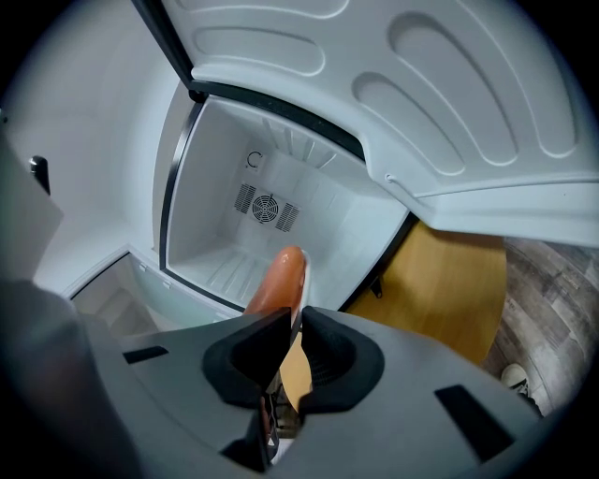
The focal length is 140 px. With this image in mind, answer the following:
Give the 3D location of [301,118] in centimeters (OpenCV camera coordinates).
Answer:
(0.5, -15.4, 15.3)

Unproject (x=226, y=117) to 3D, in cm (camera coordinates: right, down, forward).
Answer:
(-14.5, -24.0, 21.7)

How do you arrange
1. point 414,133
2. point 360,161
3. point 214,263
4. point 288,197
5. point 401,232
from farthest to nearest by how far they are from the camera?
1. point 288,197
2. point 214,263
3. point 401,232
4. point 360,161
5. point 414,133

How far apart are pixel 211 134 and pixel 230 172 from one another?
0.164 meters

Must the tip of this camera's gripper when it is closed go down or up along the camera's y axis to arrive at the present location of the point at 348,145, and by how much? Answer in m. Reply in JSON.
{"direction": "up", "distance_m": 0.179}

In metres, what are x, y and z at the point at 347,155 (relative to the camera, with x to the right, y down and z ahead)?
(0.077, -0.125, 0.197)

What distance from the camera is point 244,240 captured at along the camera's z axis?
47.7 cm

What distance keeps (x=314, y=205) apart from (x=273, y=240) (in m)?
0.182

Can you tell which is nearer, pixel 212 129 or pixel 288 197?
pixel 212 129

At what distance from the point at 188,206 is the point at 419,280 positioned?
484 millimetres

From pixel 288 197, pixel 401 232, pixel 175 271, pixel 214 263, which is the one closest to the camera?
pixel 401 232

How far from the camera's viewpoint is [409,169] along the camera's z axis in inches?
4.85

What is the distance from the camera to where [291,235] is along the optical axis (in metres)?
0.474

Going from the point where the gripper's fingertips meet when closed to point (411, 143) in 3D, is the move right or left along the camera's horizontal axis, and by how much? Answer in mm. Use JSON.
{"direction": "right", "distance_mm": 130}

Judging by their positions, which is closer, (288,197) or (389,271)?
(389,271)

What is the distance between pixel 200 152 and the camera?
8.97 inches

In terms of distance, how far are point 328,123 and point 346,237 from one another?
0.993 feet

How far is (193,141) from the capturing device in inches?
7.73

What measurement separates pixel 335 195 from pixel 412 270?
1.004 ft

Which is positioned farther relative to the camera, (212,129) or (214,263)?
(214,263)

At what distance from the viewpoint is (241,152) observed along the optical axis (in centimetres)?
37.1

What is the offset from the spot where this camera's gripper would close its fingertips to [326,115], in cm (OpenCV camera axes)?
(3.6, -17.9, 1.3)

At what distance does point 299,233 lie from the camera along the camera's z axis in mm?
472

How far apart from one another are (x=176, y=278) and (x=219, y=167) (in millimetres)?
299

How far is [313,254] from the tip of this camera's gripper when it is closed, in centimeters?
39.3

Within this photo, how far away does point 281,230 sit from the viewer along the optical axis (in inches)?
18.44

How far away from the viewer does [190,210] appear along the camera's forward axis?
28.5cm
